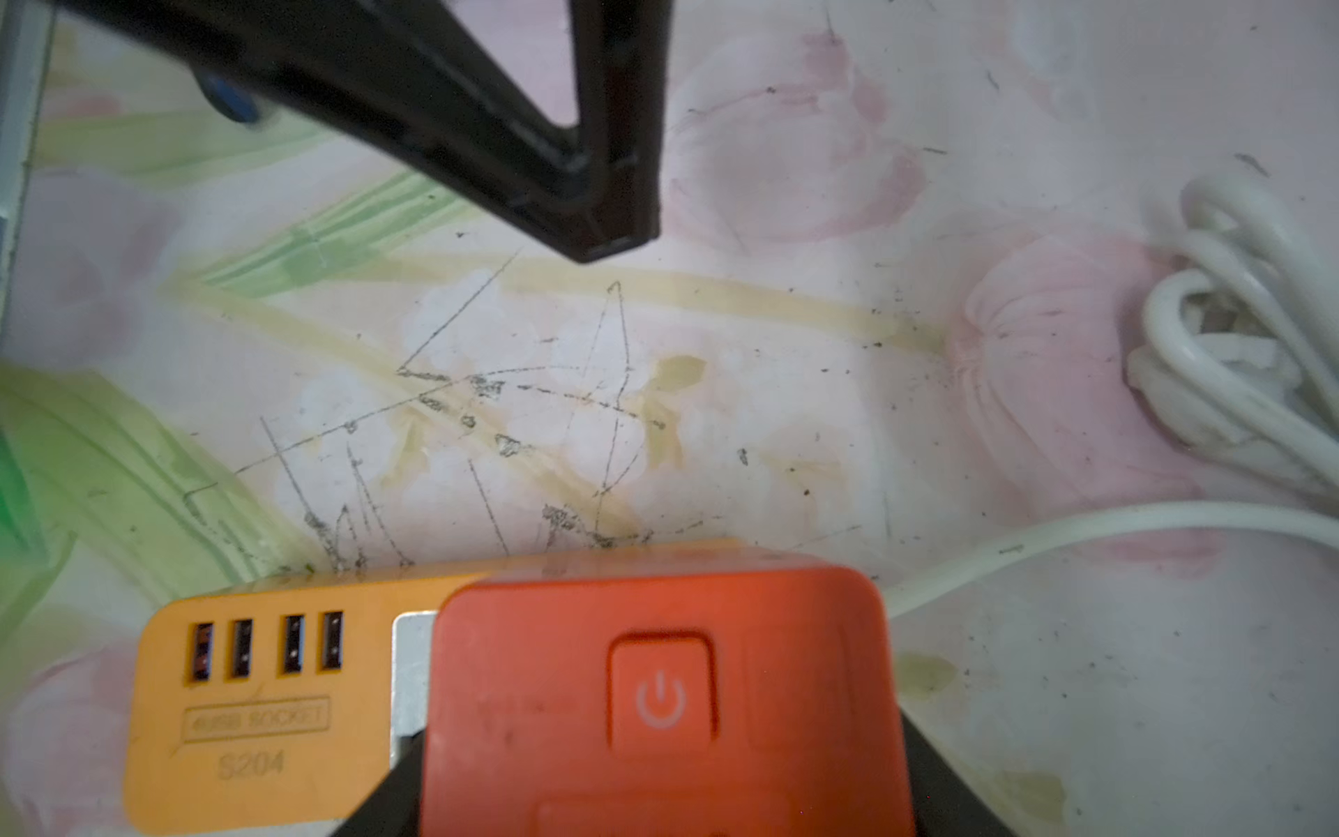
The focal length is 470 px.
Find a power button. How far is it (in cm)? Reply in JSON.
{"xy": [662, 699], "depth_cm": 5.4}
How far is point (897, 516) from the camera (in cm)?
15.4
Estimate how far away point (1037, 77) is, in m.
0.184
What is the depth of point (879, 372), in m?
0.162
